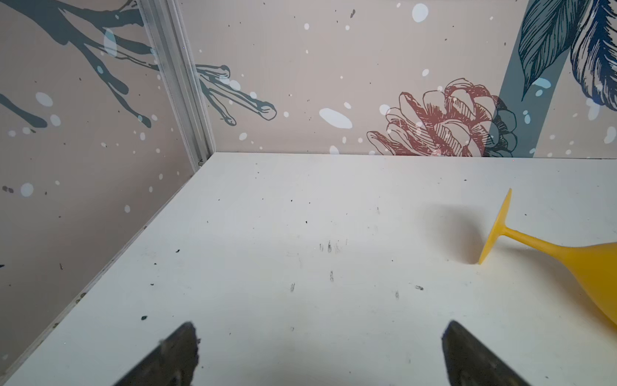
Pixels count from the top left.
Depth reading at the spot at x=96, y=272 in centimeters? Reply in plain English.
33.3 cm from the camera.

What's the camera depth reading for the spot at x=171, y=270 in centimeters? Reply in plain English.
Close to 27.1 cm.

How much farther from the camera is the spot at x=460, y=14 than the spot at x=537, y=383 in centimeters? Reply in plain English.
19.4 cm farther.

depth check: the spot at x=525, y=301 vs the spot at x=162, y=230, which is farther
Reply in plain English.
The spot at x=162, y=230 is deeper.

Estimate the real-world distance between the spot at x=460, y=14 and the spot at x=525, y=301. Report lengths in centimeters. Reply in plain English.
I'd say 37.5 cm.

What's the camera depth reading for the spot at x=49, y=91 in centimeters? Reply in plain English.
Close to 27.5 cm.

